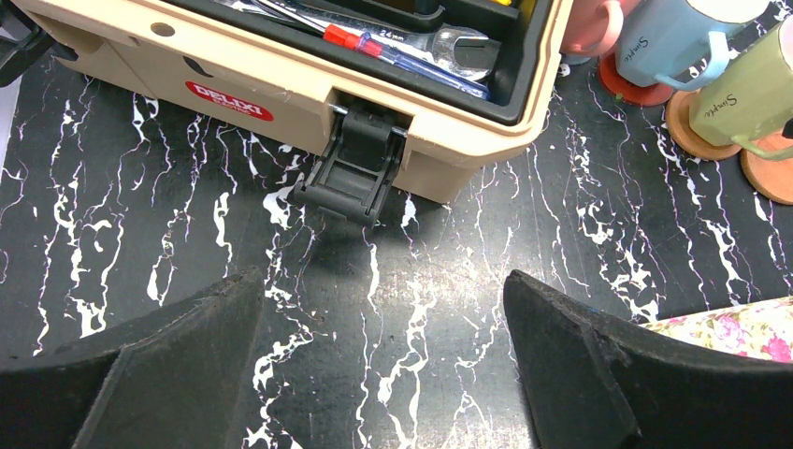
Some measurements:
Suppose the picture is rotated 360 degrees. Which side of the gripper would the blue cup at (675,30) then be on, left or right? Right
To centre the red coaster at (651,95) in the shot, which way should the camera pan, right or left? Right
Measuring in pixels up from the bottom edge of the photo, is the blue cup at (675,30) at a lesser height than the yellow cup at (742,107)? No
Would nudging the blue cup at (675,30) a little to the left in the camera's view make the gap between the blue cup at (675,30) and the gripper larger or smaller? Smaller
